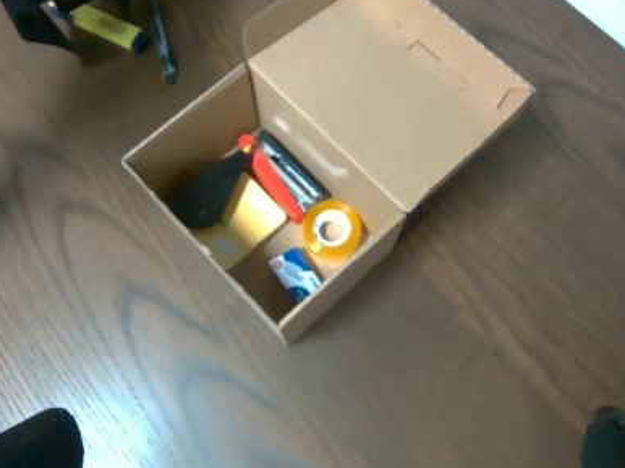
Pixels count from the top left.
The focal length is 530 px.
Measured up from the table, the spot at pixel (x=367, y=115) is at 10.0 centimetres.
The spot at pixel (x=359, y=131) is 10.0 centimetres above the table.
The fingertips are 38.3 centimetres off the table.
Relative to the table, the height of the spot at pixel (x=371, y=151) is 10.1 centimetres.
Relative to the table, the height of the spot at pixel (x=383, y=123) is 10.0 centimetres.
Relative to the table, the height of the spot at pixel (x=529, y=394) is 0.0 centimetres.
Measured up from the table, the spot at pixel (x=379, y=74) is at 9.9 centimetres.
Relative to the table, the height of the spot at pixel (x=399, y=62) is 9.8 centimetres.
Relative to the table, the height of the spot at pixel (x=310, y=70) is 10.1 centimetres.
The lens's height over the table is 48.3 centimetres.
